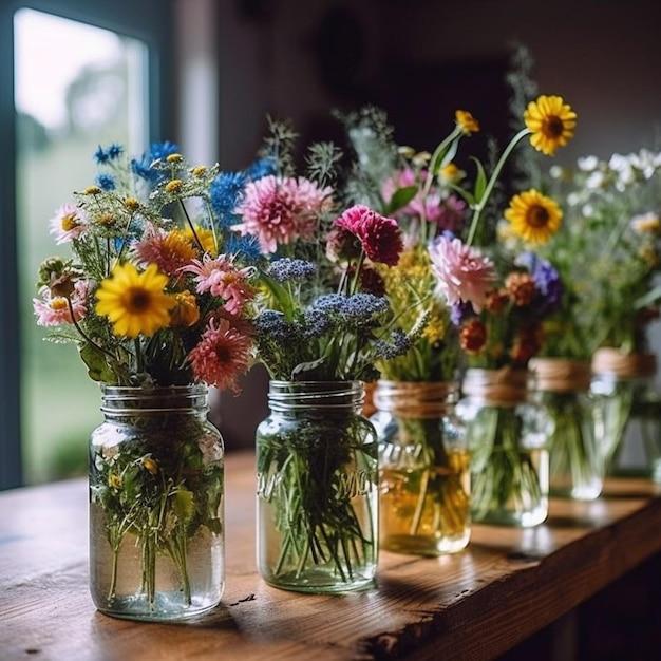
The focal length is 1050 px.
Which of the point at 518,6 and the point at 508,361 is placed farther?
the point at 518,6

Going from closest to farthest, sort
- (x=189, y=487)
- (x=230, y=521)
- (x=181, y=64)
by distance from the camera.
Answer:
(x=189, y=487) < (x=230, y=521) < (x=181, y=64)

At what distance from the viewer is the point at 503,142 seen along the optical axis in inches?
102

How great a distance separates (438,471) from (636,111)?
5.06 ft

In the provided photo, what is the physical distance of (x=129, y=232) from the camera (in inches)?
35.7

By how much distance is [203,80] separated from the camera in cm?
245

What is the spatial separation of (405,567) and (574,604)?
0.26 meters

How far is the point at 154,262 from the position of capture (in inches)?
34.9

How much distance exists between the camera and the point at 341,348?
100 cm

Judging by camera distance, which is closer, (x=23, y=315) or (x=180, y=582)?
(x=180, y=582)

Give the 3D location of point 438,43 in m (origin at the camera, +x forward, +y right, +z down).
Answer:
(2.79, 0.29, -0.76)

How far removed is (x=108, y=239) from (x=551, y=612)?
2.14ft

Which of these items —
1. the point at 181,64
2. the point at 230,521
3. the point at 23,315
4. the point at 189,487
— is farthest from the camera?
the point at 181,64

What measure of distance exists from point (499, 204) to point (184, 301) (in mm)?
827

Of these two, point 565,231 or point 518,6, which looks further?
point 518,6

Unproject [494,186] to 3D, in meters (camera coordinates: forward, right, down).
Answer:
(1.26, 0.20, -0.17)

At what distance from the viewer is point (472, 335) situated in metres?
1.19

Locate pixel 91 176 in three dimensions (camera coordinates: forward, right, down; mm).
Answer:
(2291, -524, -336)

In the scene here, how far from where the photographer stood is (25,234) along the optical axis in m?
2.11

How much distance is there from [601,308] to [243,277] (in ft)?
3.11

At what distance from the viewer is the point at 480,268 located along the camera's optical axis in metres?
1.09

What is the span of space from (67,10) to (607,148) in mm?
1257

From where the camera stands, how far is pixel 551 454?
1.62m
